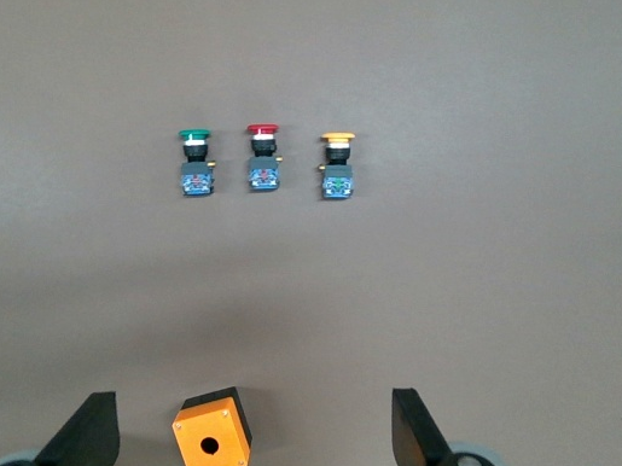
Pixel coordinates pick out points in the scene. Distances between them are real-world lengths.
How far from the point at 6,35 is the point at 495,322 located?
27.89 inches

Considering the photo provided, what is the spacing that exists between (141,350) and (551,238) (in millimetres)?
537

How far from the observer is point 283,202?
1.904ft

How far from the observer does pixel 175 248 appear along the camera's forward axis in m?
0.584

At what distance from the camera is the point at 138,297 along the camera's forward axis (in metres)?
0.590

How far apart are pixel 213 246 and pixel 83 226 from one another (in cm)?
16.8

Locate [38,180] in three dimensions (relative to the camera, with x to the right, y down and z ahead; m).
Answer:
(-0.347, -0.067, 0.571)

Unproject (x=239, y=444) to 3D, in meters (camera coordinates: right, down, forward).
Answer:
(-0.085, 0.251, 0.550)

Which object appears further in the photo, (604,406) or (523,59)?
(604,406)

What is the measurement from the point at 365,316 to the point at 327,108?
0.867ft

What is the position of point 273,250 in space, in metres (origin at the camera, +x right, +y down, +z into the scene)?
(-0.048, 0.022, 0.587)

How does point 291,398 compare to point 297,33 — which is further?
point 291,398

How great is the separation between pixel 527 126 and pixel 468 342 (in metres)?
0.277

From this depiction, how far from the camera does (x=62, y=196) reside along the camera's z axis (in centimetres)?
57.4

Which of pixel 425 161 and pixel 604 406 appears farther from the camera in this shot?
pixel 604 406

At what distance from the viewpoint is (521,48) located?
56.4 cm

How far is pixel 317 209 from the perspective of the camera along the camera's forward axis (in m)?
0.582

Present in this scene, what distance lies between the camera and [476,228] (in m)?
0.588

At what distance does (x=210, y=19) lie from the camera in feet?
1.817

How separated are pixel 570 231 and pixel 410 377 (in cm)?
27.0

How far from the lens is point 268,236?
58.5 centimetres
